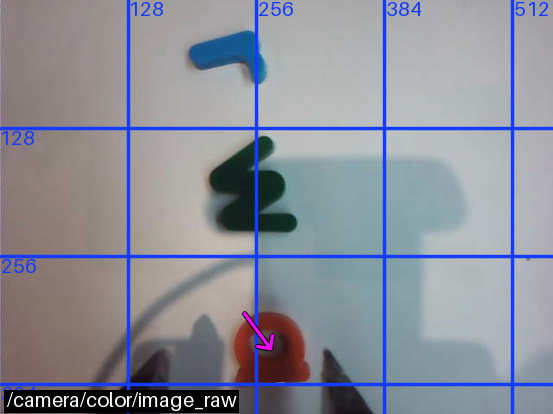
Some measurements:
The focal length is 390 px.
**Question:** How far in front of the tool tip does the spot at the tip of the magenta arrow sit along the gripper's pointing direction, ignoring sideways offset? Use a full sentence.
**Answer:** For the fingertips to be even with the spot at the tip of the magenta arrow, the arm must advance 23 millimeters.

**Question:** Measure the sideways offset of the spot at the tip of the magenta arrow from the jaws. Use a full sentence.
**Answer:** The left/right gap between the gripper fingers and the spot at the tip of the magenta arrow measures 5 millimeters right.

